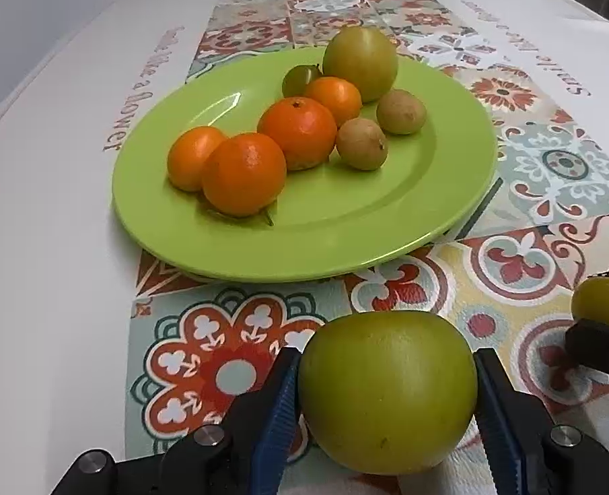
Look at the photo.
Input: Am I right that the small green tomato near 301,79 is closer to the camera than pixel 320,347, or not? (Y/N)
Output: N.
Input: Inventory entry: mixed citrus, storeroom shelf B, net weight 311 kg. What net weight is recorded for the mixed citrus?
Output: The recorded net weight is 311 kg.
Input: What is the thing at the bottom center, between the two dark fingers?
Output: A round yellowish-green fruit
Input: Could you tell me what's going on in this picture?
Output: A gripper holds a round green fruit above a patterned tabletop, with a green plate of assorted fruit behind it.
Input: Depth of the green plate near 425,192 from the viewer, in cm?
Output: Approximately 18.6 centimeters.
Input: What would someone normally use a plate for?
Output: A plate is normally used for serving or holding food.
